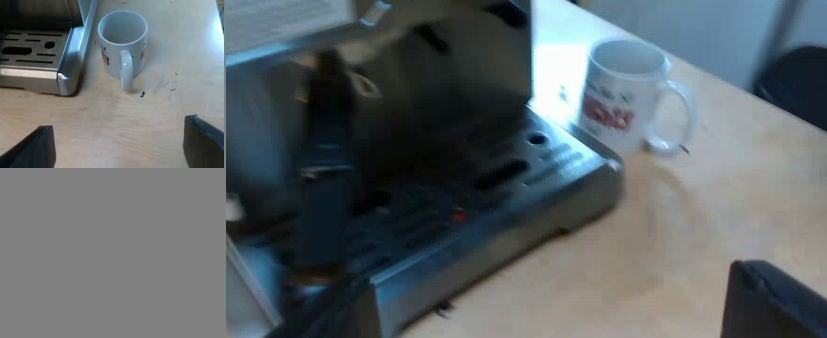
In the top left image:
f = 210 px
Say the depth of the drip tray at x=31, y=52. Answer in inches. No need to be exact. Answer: 15 inches
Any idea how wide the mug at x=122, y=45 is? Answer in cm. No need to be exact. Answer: 7 centimetres
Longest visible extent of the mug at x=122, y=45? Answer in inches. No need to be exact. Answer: 5 inches
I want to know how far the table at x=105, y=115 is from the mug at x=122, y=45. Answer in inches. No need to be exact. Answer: 5 inches
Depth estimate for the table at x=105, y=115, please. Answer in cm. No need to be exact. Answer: 37 centimetres
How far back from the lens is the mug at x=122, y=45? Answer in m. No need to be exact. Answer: 0.33 metres
